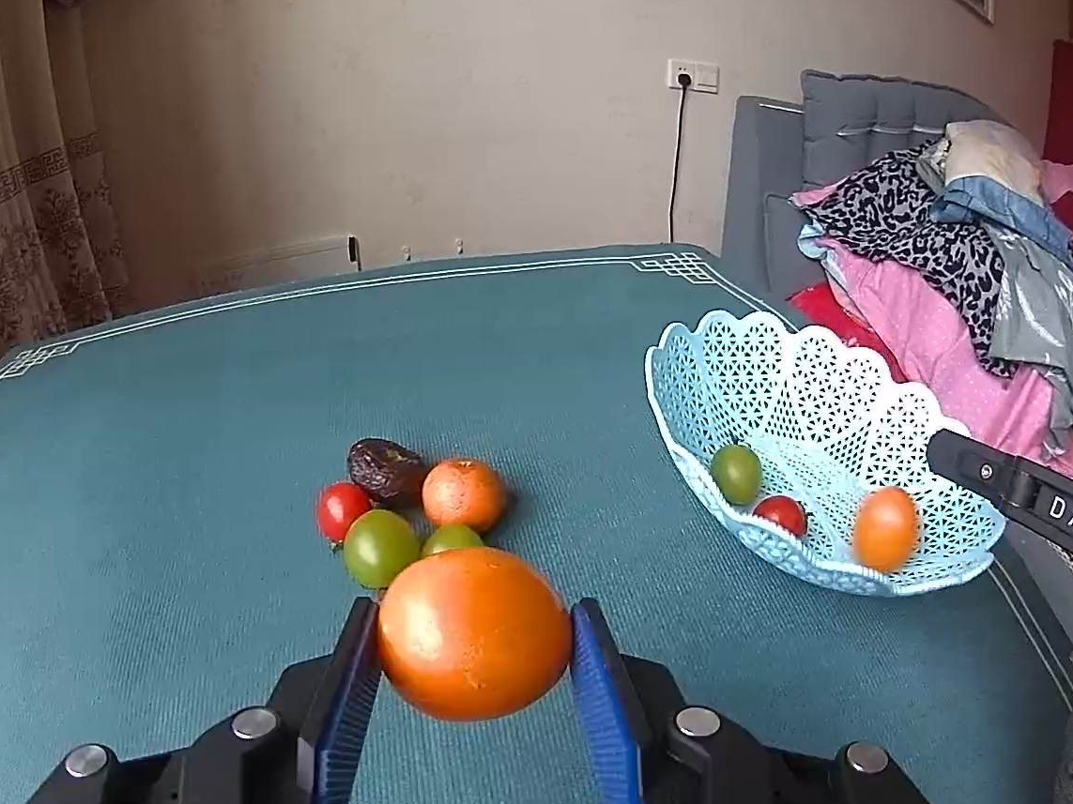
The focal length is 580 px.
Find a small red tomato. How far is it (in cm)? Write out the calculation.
Position in the image: (344, 501)
Opposite edges: (320, 530), (358, 486)
Span in the image = √((358 − 320)² + (530 − 486)²) = 58 px
Actual span ≈ 2.8 cm
Depth = focal length × actual span / span in the image = 580 × 2.8 / 58 = 28.0 cm
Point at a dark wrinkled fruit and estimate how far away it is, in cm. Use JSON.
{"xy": [381, 467], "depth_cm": 28.3}
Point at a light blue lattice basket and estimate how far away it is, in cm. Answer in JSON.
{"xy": [824, 417], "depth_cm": 32.8}
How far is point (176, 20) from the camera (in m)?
0.882
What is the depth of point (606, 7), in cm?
110.8
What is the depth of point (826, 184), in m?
1.317
